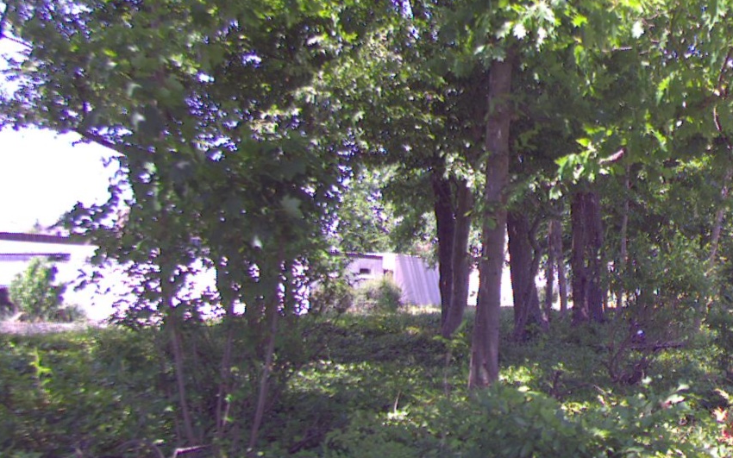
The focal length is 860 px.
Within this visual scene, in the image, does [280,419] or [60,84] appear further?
[60,84]

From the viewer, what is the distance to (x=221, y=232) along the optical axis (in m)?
5.30

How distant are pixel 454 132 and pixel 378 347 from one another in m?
3.98

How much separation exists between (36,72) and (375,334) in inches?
276

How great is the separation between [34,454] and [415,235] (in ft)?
56.9

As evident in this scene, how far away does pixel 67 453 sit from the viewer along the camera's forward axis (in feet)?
21.4

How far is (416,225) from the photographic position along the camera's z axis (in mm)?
22885

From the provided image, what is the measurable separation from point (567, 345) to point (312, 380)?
22.2 feet

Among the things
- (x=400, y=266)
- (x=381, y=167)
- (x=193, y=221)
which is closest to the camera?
(x=193, y=221)

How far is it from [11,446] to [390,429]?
98.5 inches

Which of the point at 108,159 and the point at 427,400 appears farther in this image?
the point at 108,159

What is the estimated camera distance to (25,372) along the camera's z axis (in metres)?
9.91

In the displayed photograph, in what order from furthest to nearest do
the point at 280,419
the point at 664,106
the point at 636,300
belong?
the point at 636,300 → the point at 280,419 → the point at 664,106

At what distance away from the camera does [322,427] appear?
648cm

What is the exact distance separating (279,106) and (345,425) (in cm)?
593

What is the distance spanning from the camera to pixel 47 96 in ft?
36.3

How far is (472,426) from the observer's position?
6.80 metres

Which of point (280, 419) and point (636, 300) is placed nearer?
point (280, 419)

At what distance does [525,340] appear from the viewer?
16.2 m

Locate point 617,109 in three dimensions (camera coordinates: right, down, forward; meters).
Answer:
(2.41, -1.11, 8.06)

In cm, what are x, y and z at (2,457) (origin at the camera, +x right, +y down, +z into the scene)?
(-235, 147, 615)

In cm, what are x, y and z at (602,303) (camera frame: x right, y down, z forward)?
(283, 84, 994)

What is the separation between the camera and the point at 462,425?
7.07m
